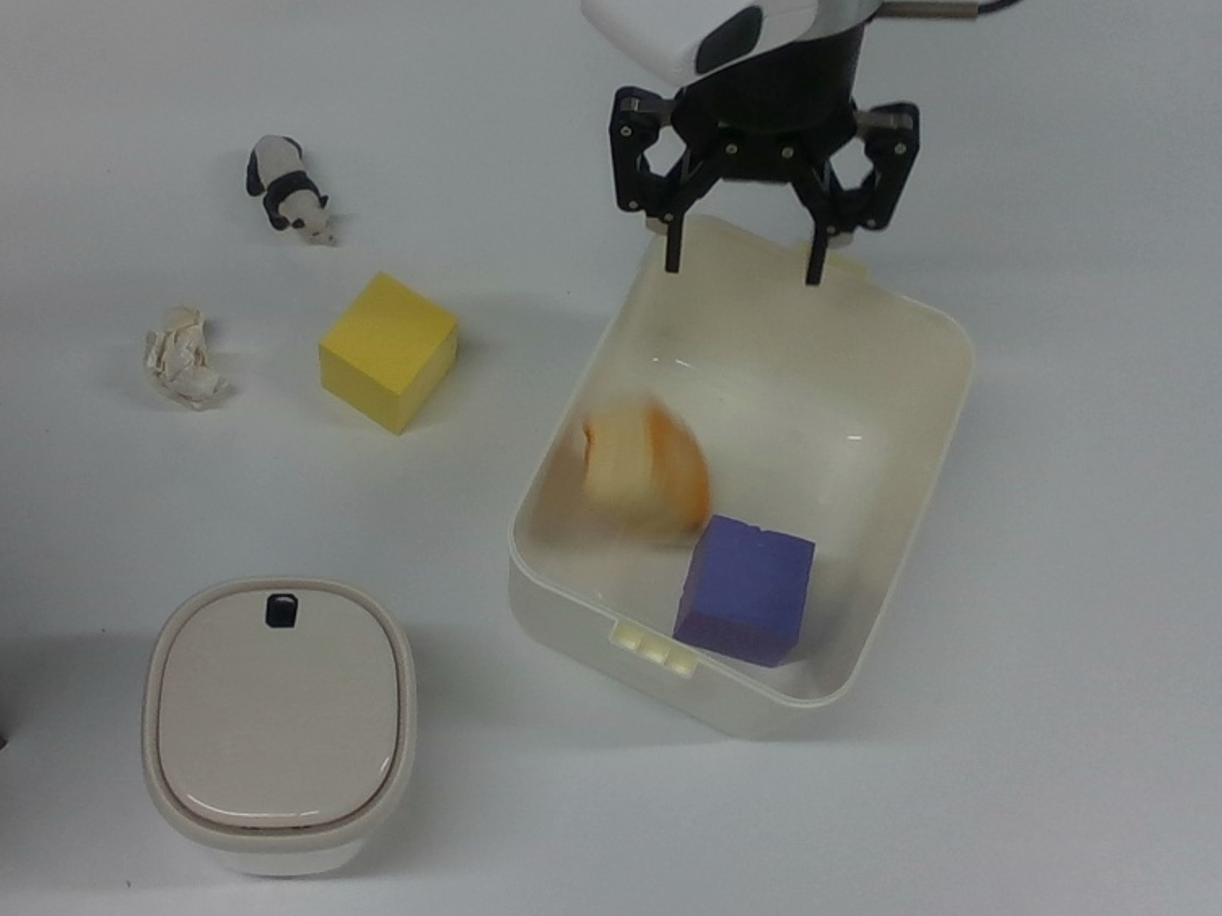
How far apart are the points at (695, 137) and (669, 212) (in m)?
0.049
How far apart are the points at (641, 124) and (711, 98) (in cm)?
5.4
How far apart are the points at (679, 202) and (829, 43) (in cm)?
12.8
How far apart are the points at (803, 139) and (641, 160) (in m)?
0.076
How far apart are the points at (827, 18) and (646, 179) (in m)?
0.152
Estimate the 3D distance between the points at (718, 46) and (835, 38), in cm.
6.5
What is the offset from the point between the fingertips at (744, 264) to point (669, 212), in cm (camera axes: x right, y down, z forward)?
-4.5, -2.2, -3.5
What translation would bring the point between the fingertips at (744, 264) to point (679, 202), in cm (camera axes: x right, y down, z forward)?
-4.1, -2.7, -4.0
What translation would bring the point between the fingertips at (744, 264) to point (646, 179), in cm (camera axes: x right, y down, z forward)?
-5.6, -3.9, -3.3
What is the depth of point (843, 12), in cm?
58.7
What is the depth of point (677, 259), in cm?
74.7
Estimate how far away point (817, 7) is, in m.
0.581
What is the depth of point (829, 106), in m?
0.636
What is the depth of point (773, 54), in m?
0.607
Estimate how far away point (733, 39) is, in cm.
57.5
